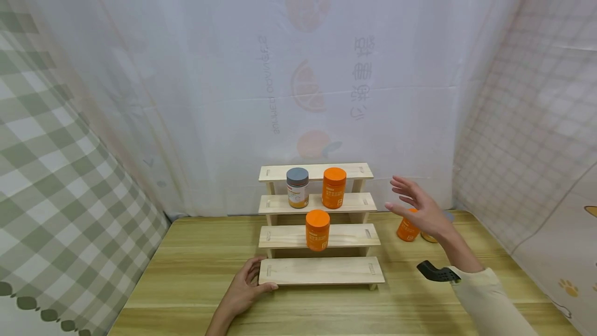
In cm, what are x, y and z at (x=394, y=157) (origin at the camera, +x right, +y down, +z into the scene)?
(29.4, -3.1, 63.5)

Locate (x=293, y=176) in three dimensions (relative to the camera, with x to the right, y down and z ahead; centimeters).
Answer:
(0.1, 2.3, 50.6)

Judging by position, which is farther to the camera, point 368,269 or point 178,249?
point 178,249

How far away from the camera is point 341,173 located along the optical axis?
0.502m

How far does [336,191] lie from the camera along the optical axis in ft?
1.666

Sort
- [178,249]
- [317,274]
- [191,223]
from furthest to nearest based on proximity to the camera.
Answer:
1. [191,223]
2. [178,249]
3. [317,274]

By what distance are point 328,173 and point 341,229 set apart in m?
0.179

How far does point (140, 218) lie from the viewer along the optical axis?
1.978 feet

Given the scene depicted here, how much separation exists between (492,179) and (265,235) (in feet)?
2.085

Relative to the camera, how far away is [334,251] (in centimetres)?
60.1

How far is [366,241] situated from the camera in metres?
0.533

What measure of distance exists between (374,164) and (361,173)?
10.9cm

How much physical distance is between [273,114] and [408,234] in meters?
0.536

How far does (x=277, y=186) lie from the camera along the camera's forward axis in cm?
67.7

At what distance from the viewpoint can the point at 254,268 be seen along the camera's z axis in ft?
1.847

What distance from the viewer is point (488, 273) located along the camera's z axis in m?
0.358

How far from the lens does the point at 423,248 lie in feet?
2.040

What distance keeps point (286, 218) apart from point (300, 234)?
18.9 cm

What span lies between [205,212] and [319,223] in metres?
0.469

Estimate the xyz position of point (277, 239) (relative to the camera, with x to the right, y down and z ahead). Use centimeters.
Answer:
(-3.9, 20.0, 54.7)

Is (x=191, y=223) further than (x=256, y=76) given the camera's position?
Yes

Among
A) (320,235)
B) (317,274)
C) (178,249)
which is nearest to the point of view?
(320,235)

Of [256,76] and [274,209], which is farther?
[274,209]
